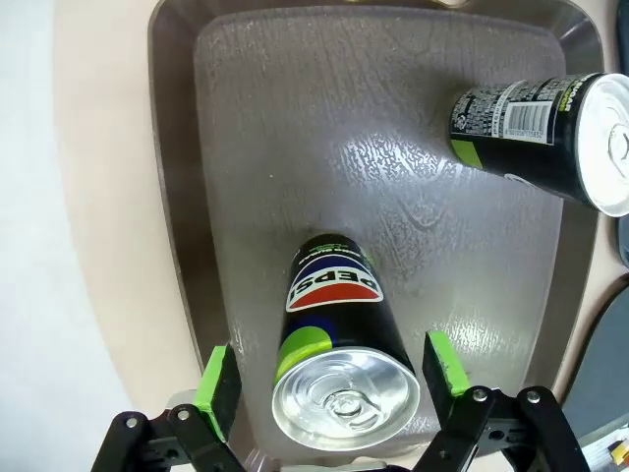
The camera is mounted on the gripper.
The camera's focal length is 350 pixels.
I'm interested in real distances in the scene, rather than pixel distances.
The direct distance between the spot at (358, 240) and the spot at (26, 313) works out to twenty-eight centimetres.
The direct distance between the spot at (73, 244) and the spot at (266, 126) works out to sixteen centimetres.
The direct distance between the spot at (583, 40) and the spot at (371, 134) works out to seventeen centimetres.
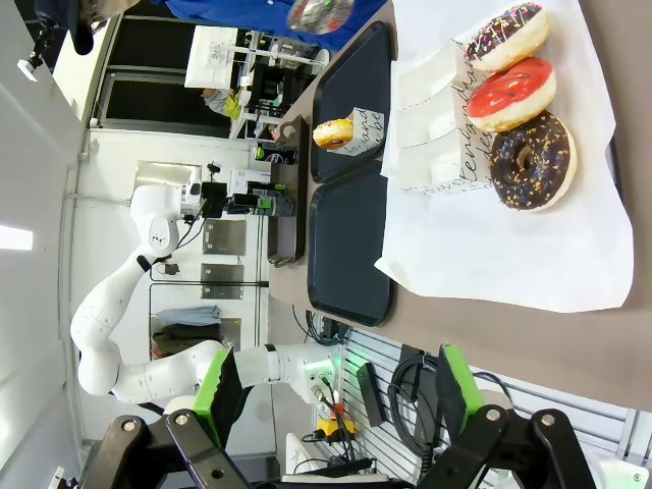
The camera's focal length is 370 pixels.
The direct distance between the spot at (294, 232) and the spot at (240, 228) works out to three hundred fifty centimetres.
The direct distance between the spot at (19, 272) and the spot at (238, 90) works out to two hundred fifty-nine centimetres.
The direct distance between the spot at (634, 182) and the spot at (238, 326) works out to four hundred thirty-four centimetres.
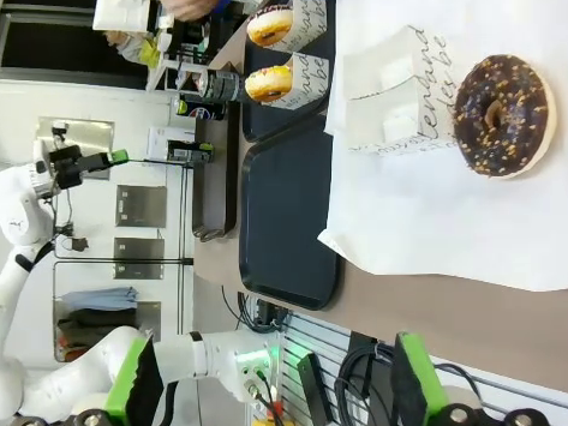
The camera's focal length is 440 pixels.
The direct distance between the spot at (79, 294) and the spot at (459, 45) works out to four hundred twenty-two centimetres.
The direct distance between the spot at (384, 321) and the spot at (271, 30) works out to forty-one centimetres.
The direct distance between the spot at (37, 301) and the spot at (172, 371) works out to three hundred forty-two centimetres.
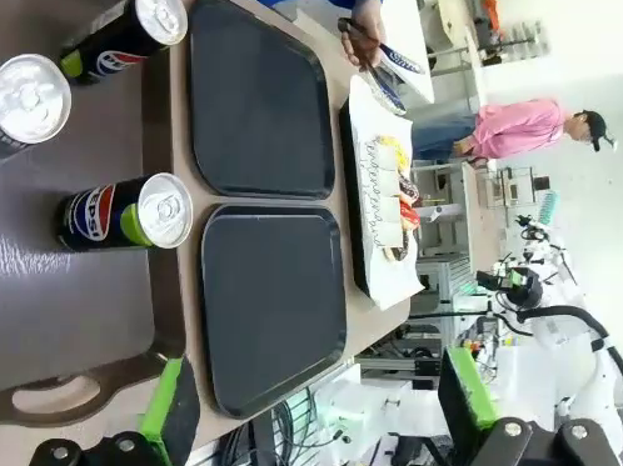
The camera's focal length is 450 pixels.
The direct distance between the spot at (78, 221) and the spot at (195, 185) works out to nineteen centimetres.
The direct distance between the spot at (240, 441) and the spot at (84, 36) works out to sixty-seven centimetres.
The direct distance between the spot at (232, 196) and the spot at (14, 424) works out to thirty-six centimetres.
